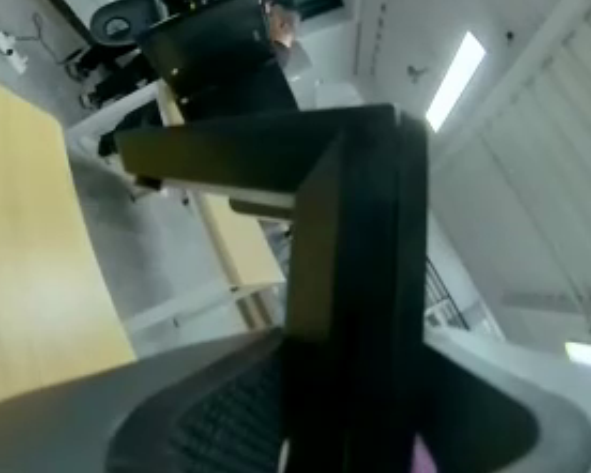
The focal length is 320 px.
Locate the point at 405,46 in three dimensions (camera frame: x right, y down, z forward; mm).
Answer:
(1099, -1931, 2789)

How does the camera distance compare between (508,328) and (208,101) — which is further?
(508,328)

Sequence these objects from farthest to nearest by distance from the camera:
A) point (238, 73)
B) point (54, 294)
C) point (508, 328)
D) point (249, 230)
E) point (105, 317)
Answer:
point (508, 328) > point (249, 230) > point (238, 73) > point (105, 317) > point (54, 294)

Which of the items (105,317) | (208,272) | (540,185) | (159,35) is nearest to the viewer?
(105,317)

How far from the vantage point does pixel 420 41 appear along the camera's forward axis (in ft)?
8.245

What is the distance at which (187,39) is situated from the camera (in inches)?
36.43

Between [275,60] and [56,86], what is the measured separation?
1.307m

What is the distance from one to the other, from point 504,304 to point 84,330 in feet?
12.548

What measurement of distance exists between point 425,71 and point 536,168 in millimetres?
1202

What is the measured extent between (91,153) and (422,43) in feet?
9.267

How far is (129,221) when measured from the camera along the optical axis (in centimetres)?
189.4

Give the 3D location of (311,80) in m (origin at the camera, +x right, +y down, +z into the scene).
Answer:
(0.138, -1.582, 3.026)

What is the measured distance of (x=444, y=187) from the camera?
3.483 m

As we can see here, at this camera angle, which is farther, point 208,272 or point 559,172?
point 208,272

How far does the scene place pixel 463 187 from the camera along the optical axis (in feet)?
10.125

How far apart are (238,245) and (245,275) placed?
0.165 metres

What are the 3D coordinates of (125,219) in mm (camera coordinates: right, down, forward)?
(-1017, -79, 1861)

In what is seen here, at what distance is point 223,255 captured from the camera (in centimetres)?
110.2

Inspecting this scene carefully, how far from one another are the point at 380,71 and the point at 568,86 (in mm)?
2628

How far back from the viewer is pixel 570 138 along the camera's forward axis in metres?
1.528

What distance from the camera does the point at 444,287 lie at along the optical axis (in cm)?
406.9

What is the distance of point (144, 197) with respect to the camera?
2.200m

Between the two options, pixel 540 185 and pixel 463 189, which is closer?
pixel 540 185
